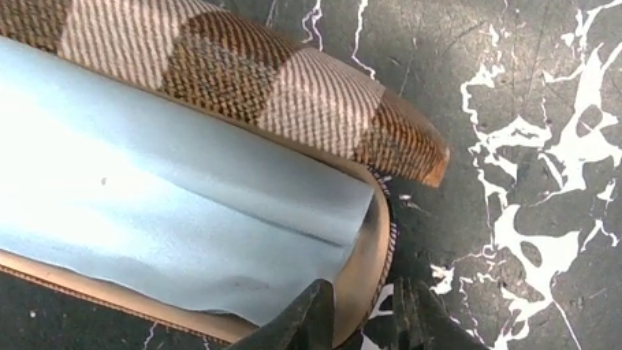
Q: Does the end effector need a leftward or rightward shift to align with the light blue cloth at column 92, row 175?
A: left
Q: Along the approach vector, what's the offset from the TCP to the light blue cloth, in meters?
A: 0.015 m
